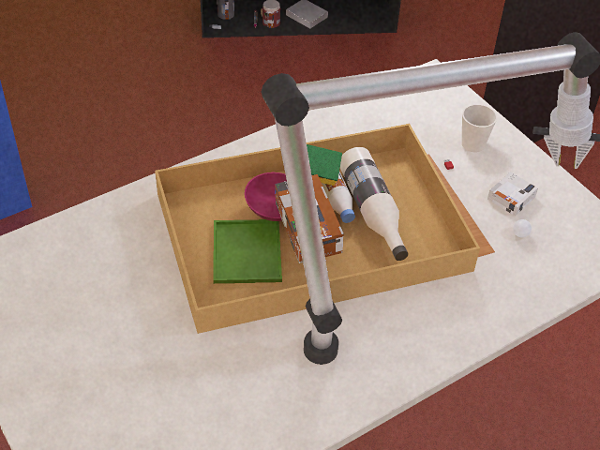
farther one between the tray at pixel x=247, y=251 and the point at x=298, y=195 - The tray at pixel x=247, y=251
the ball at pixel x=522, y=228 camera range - 6.9 feet
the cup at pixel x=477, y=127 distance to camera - 7.3 feet
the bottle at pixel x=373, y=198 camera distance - 6.8 feet
